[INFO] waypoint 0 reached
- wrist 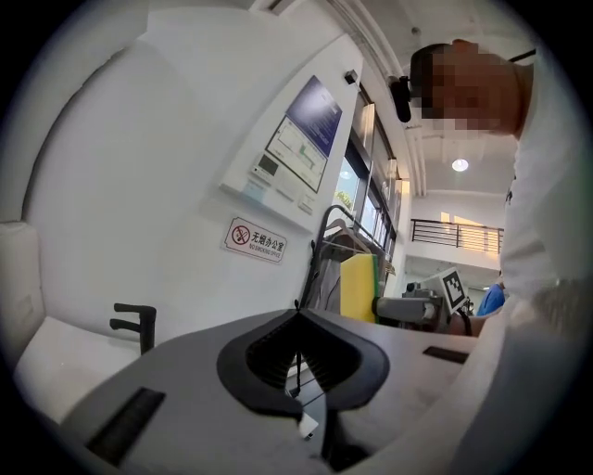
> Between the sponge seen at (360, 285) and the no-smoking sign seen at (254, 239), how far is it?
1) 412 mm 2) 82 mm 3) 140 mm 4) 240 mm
1) 412 mm
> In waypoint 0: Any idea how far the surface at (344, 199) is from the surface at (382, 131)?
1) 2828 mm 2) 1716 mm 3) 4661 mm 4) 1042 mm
1) 2828 mm
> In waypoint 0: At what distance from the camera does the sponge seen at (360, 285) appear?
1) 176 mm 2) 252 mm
1) 176 mm
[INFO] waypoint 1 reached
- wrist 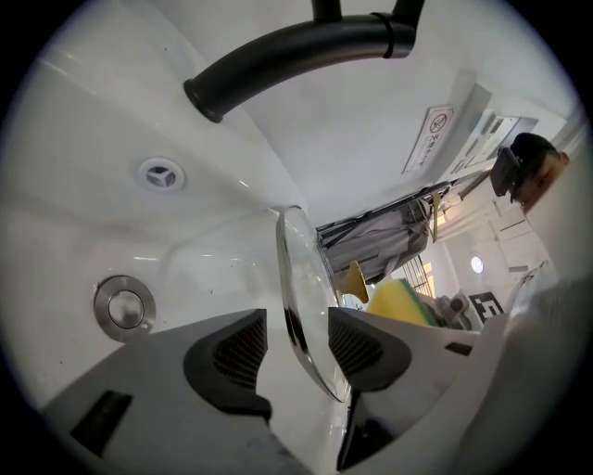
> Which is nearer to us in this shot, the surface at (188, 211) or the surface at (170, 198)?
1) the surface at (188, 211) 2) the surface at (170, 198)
2) the surface at (170, 198)
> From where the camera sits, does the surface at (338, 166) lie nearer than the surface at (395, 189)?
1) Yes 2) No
1) Yes
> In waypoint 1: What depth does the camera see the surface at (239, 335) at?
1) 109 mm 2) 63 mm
2) 63 mm
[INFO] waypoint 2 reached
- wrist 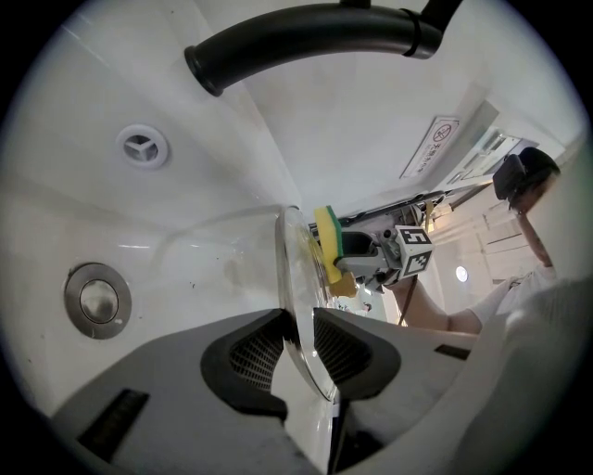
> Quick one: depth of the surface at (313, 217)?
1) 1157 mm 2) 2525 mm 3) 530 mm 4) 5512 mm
3) 530 mm
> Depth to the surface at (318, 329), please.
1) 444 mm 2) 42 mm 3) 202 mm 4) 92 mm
4) 92 mm
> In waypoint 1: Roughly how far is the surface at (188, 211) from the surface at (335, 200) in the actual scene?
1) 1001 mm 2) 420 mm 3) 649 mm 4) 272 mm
2) 420 mm
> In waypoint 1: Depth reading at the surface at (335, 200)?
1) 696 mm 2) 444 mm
2) 444 mm
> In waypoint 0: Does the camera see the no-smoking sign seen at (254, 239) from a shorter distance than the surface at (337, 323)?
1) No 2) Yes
1) No
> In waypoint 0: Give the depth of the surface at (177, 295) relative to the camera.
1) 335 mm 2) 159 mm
1) 335 mm
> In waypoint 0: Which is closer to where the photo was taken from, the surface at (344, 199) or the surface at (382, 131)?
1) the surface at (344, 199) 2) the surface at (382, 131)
1) the surface at (344, 199)
